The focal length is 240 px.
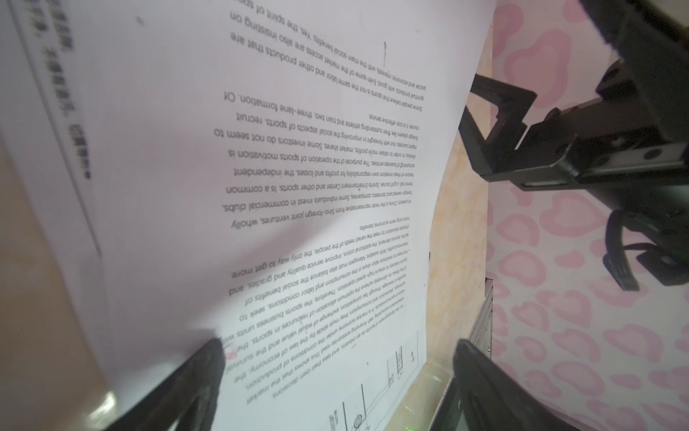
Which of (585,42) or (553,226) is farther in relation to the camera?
(553,226)

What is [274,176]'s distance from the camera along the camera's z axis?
9.4 centimetres

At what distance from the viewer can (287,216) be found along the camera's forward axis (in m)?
0.100

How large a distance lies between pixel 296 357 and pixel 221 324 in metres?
0.045

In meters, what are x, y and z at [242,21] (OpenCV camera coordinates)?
(-0.031, -0.059, 0.078)

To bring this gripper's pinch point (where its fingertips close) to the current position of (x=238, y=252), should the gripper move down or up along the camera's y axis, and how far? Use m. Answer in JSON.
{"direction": "up", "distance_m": 0.038}

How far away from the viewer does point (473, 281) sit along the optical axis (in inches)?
12.94

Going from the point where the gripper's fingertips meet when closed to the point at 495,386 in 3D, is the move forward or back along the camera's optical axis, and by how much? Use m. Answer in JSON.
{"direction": "back", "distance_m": 0.024}

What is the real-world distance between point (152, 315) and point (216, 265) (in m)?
0.021

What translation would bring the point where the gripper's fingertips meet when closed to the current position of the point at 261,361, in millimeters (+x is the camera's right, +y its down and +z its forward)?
(-31, 6, 7)

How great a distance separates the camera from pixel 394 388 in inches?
7.82

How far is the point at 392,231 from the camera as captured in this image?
0.161 m

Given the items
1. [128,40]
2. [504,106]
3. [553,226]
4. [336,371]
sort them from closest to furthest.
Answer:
[128,40] → [336,371] → [504,106] → [553,226]

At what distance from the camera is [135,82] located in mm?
63

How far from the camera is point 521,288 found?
48.0 centimetres

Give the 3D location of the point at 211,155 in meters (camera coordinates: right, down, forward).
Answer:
(-0.041, -0.018, 0.078)

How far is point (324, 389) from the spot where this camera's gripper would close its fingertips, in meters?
0.058

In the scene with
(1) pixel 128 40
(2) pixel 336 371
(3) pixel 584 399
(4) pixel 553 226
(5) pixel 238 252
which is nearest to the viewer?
(1) pixel 128 40

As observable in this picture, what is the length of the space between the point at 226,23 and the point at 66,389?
10.3 centimetres

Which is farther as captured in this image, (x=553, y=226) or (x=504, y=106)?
(x=553, y=226)

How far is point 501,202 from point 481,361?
454mm

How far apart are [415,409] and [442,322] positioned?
8.4 cm

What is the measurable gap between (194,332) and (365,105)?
0.116 meters

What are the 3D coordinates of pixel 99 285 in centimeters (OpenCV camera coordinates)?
(-6.1, 1.7, 6.2)

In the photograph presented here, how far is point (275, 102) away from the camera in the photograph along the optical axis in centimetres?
9.0

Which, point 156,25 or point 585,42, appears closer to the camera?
point 156,25

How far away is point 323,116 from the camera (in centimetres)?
10.6
